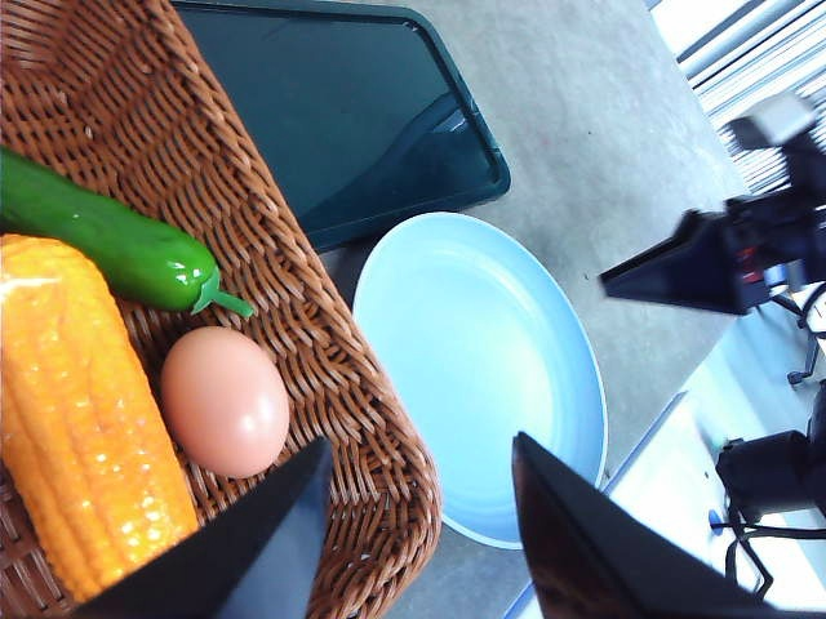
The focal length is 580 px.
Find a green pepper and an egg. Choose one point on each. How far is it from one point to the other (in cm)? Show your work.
Green pepper: at (110, 237), depth ≈ 21.8 cm
Egg: at (225, 399), depth ≈ 21.4 cm
Difference across the image ≈ 7.3 cm
Depth difference = 21.8 - 21.4 = 0.4 cm
Straight-line distance = √(difference across the image² + depth difference²) = √(7.3² + 0.4²) = 7.3 cm
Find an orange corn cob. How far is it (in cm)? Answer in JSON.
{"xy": [84, 412], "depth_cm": 18.0}
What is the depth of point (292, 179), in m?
0.334
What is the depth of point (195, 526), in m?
0.194
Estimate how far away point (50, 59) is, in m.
0.259
